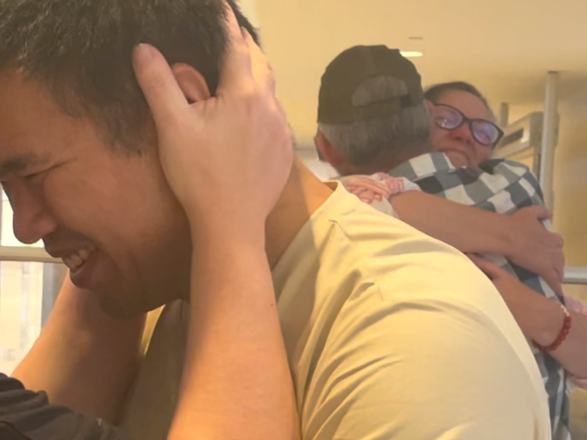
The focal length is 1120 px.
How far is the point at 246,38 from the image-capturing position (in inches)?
38.4

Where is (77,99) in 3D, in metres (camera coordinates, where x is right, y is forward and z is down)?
(-0.17, 0.90, -0.10)

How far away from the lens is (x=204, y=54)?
93cm

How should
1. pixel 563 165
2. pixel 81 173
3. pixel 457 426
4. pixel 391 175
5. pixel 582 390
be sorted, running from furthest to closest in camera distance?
pixel 563 165 > pixel 582 390 > pixel 391 175 > pixel 81 173 > pixel 457 426

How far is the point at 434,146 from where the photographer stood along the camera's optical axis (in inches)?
91.1

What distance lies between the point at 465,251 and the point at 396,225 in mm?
1146

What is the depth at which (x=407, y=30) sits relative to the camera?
5.45 m

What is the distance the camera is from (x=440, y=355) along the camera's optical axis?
80 cm

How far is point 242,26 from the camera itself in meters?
1.00

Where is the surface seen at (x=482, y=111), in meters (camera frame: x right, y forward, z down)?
(0.37, 2.34, -0.21)

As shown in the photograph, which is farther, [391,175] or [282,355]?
[391,175]

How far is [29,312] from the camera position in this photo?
2.96 metres

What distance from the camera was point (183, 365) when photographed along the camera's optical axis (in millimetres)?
1021

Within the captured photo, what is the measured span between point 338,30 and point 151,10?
15.5ft

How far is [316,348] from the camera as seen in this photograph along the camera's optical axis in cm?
88

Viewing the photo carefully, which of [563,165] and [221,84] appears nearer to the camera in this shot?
[221,84]

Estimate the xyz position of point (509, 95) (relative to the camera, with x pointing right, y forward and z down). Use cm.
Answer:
(99, 558, -57)

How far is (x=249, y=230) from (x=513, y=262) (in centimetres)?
133

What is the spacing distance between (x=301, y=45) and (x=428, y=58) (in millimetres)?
597

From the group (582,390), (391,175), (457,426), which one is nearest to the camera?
(457,426)

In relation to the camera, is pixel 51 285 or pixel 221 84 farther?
pixel 51 285

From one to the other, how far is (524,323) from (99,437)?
1428 mm

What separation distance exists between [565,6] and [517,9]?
21 cm
